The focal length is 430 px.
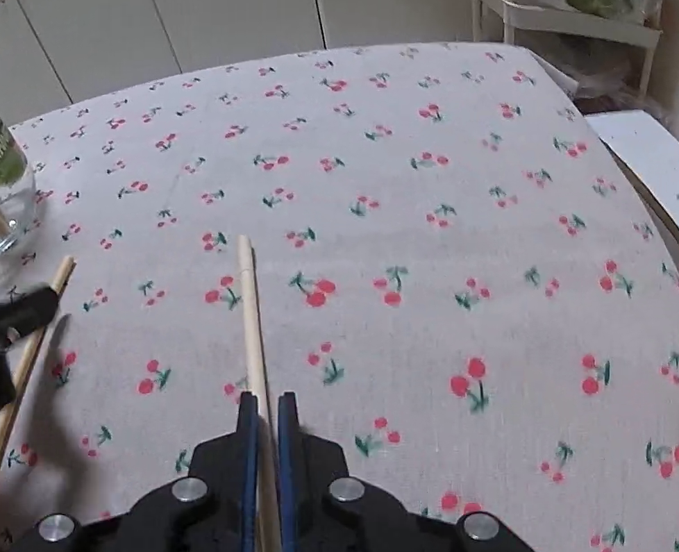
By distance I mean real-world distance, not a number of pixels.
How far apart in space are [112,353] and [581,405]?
177 mm

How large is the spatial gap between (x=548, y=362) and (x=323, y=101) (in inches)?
7.44

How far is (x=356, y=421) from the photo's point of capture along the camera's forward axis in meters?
0.13

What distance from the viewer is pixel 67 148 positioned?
262mm

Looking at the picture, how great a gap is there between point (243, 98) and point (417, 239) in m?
0.16

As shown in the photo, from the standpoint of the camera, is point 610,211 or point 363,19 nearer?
point 610,211

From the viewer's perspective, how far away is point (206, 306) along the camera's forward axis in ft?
0.54

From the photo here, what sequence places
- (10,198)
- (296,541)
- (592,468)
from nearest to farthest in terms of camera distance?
1. (296,541)
2. (592,468)
3. (10,198)

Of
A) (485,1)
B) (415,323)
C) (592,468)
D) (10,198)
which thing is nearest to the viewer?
(592,468)

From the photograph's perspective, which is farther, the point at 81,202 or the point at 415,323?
the point at 81,202

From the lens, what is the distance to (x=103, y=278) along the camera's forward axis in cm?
18.0

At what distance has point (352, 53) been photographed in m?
0.27

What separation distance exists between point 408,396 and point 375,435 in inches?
0.67

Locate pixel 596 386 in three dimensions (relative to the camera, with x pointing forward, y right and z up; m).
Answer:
(0.125, 0.090, -0.035)

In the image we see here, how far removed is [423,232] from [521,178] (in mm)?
60

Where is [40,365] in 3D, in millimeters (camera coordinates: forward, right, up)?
(153, -131, -39)

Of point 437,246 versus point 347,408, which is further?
point 437,246

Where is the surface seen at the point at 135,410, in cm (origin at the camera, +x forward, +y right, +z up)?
(13.8, -7.3, -4.9)

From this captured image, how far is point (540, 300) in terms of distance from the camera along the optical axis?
0.484 ft

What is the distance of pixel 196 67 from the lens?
952 mm

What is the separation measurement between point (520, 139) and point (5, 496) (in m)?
0.29

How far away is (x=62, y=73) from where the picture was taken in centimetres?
92.8

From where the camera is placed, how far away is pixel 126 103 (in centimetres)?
28.3
